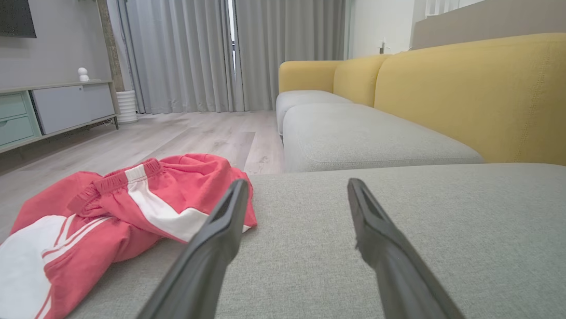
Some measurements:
- greater camera distance (the spot at (126, 64), the spot at (156, 143)): the spot at (126, 64)
- dist the spot at (439, 203) to the spot at (156, 143): 2.3 m
- the spot at (388, 103)/the spot at (439, 203) farther from lens: the spot at (388, 103)
- straight-line distance the spot at (95, 42) to the spot at (319, 22): 2.7 m
- lens-to-spot at (95, 42) distance: 2.9 m
